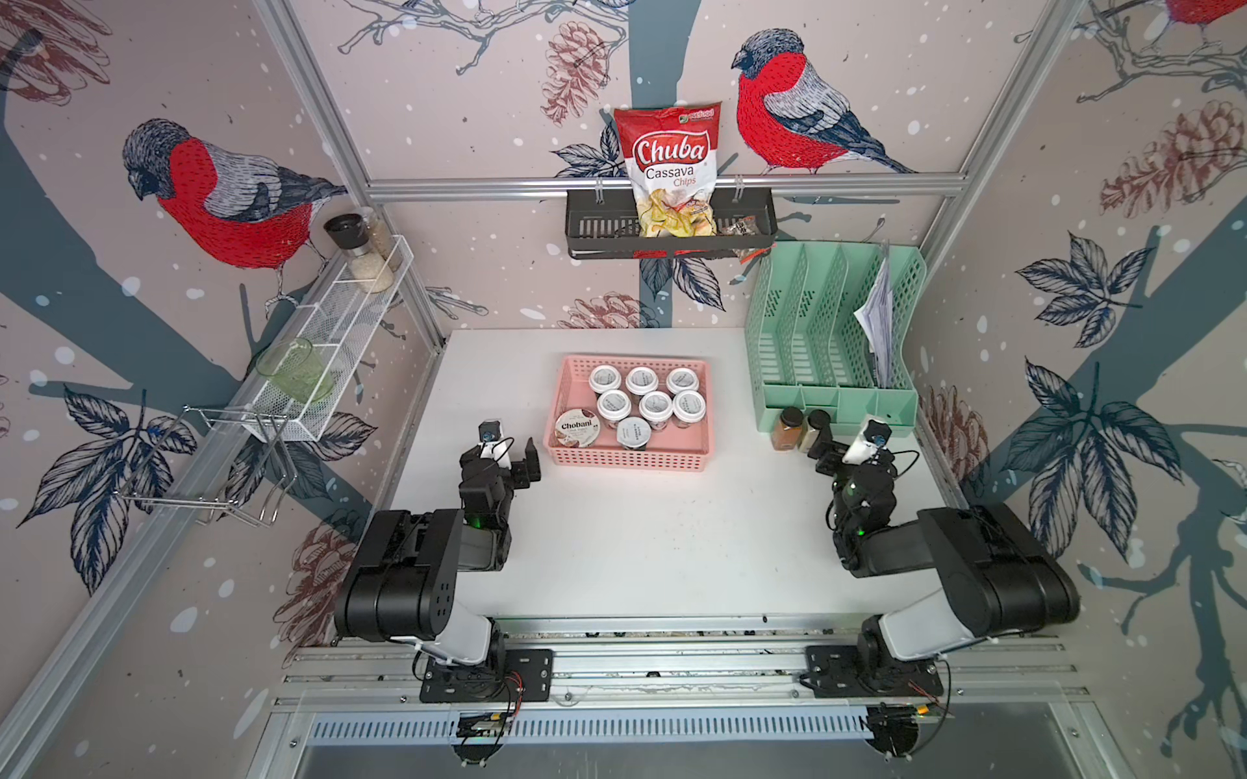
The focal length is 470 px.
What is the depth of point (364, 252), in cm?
82.8
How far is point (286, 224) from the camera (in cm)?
78.0
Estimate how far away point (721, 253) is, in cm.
91.6
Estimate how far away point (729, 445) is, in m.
1.022
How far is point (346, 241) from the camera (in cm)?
80.7
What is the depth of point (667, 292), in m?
1.207
